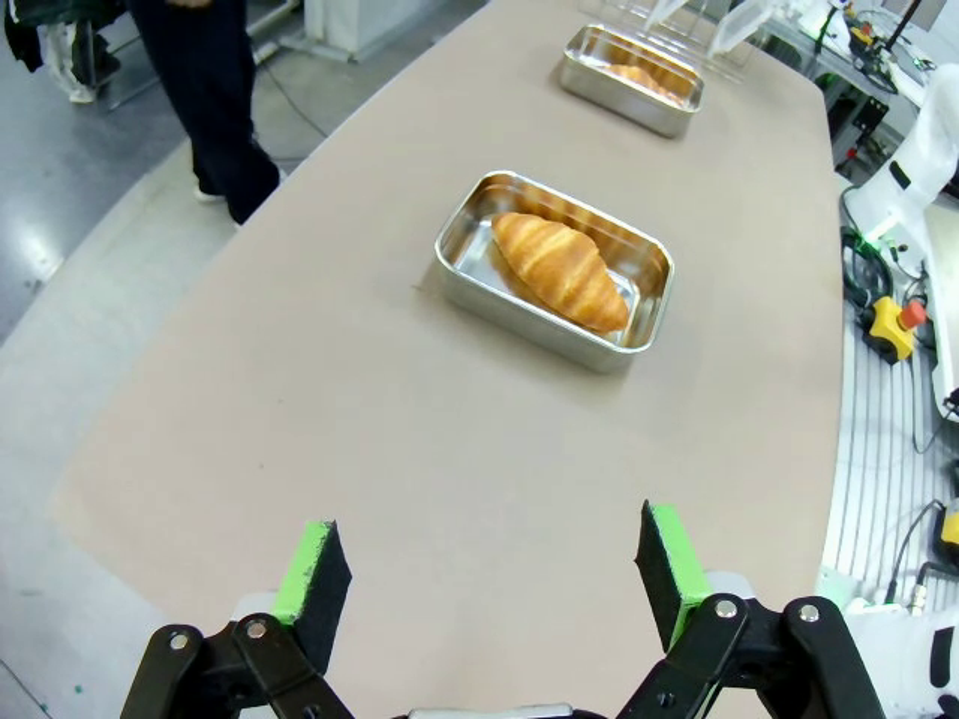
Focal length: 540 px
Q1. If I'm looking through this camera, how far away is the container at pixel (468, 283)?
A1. The range from the camera to the container at pixel (468, 283) is 415 millimeters.

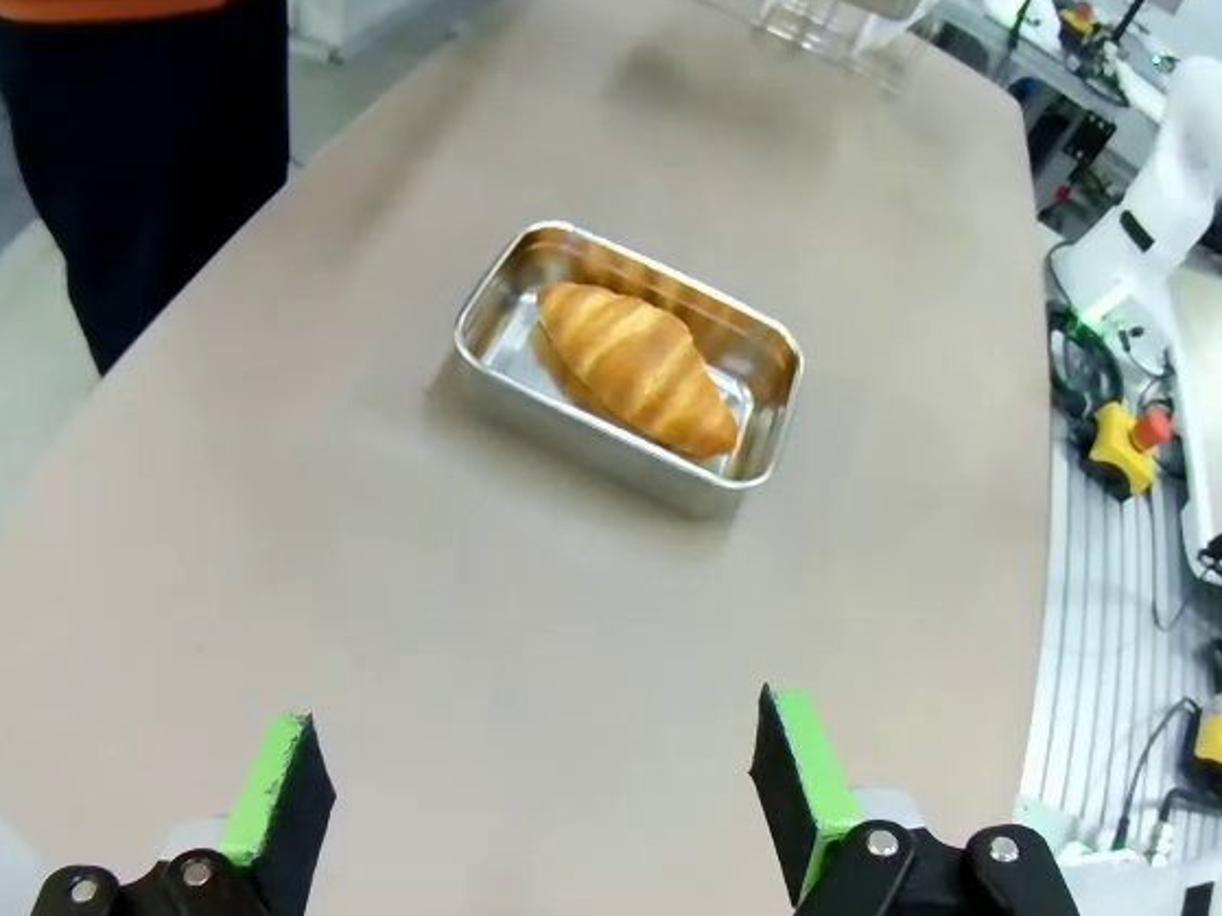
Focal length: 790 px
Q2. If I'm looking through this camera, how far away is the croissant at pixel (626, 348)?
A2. The range from the camera to the croissant at pixel (626, 348) is 433 millimeters.

